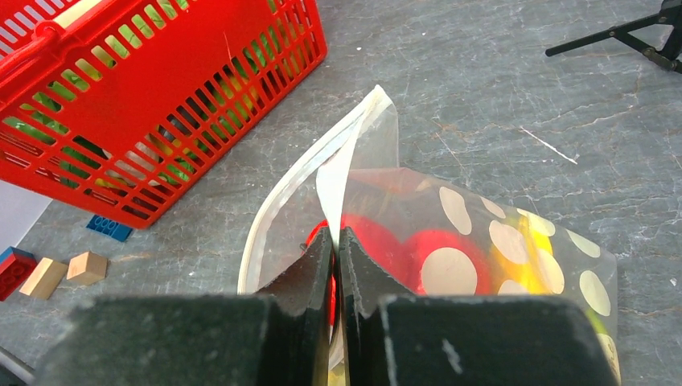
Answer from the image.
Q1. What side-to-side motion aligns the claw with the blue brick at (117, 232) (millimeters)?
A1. Left: 300 millimeters.

